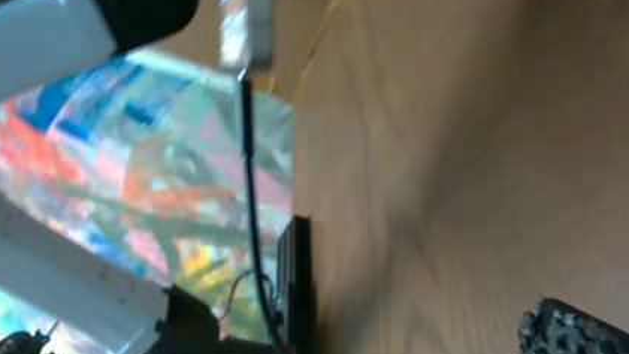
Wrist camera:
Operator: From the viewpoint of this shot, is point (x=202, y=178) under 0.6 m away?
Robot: No.
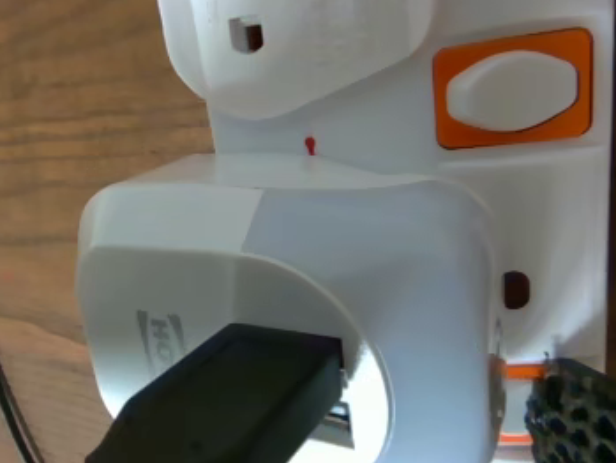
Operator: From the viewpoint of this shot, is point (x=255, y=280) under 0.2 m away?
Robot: Yes.
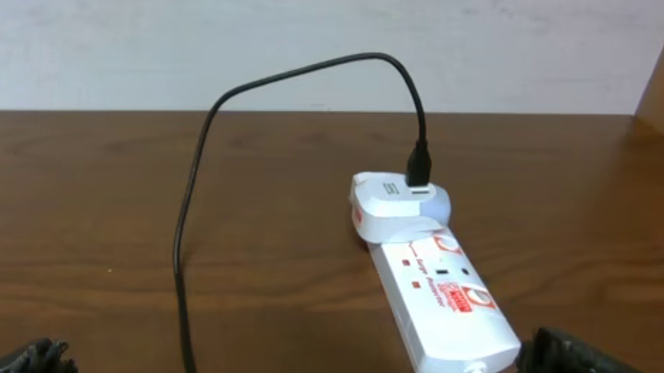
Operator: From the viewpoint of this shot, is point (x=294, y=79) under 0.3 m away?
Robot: No.
